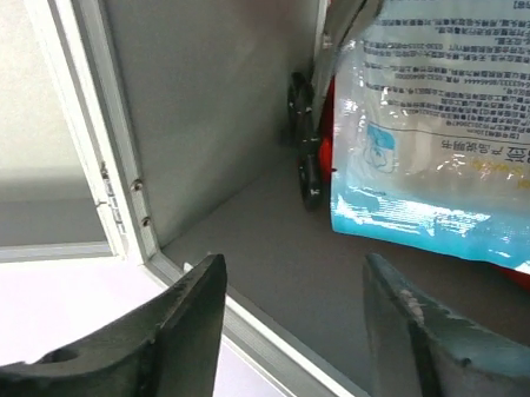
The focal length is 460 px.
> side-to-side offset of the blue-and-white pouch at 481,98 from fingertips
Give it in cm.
Measured left/right from the fingertips, the blue-and-white pouch at 481,98 sits 5.2 cm right.
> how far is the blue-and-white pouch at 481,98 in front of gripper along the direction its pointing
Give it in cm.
The fingertips would draw level with the blue-and-white pouch at 481,98 after a forward move of 2.1 cm.
